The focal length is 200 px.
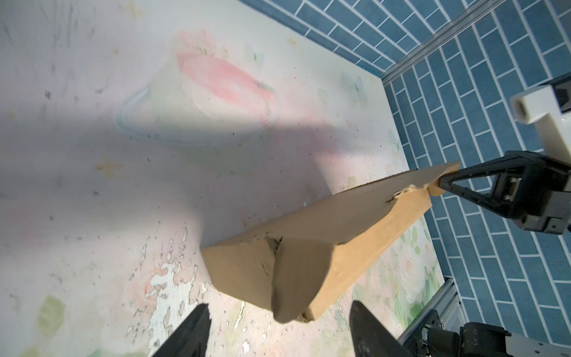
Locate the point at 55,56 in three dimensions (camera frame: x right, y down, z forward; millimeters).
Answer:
(-243, -143, 220)

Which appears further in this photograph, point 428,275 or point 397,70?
point 397,70

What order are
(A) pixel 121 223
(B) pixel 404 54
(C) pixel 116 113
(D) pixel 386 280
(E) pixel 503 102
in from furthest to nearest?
(B) pixel 404 54
(E) pixel 503 102
(D) pixel 386 280
(C) pixel 116 113
(A) pixel 121 223

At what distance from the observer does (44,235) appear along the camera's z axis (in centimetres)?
18.3

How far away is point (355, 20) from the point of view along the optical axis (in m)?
0.55

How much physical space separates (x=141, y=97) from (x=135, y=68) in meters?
0.04

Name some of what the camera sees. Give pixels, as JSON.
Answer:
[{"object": "paper box", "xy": [309, 247]}]

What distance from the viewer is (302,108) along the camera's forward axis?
1.462 ft

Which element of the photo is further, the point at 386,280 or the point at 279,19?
the point at 279,19

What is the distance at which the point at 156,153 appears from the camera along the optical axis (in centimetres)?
25.3

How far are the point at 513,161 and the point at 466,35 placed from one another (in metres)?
0.65

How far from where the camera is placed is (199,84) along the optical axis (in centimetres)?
31.2

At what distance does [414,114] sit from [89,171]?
93.8 cm

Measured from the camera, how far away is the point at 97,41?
0.811ft

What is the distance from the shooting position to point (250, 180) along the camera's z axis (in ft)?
1.06

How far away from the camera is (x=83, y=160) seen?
0.21 metres

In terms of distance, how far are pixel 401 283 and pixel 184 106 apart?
1.960ft

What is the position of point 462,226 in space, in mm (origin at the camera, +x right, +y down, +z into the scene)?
(618, 97, 666)
